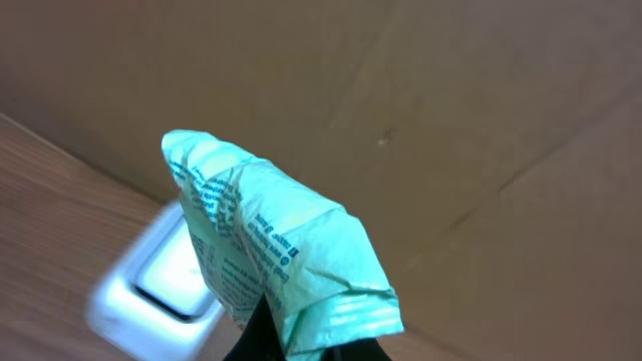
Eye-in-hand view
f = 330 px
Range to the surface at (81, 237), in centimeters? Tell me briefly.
Its depth is about 32.4 cm.
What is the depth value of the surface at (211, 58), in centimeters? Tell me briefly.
Around 24.7 cm.
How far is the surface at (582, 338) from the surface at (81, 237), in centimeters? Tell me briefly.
I'd say 51.7 cm.
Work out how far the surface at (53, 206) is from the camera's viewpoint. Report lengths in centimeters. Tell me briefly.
Close to 33.2 cm.
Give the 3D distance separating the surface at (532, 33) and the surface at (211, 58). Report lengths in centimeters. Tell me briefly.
Straight line: 21.1 cm.
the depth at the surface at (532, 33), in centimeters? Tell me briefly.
The surface at (532, 33) sits about 17.6 cm away.
